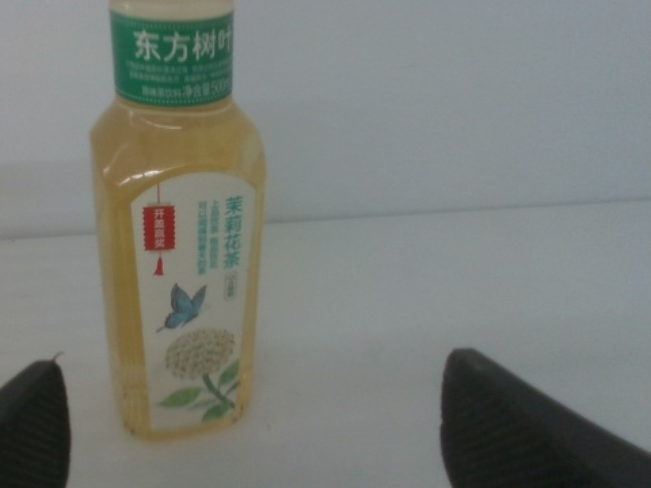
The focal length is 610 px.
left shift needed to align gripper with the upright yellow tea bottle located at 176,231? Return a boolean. true
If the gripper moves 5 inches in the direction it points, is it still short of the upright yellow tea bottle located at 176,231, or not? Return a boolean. false
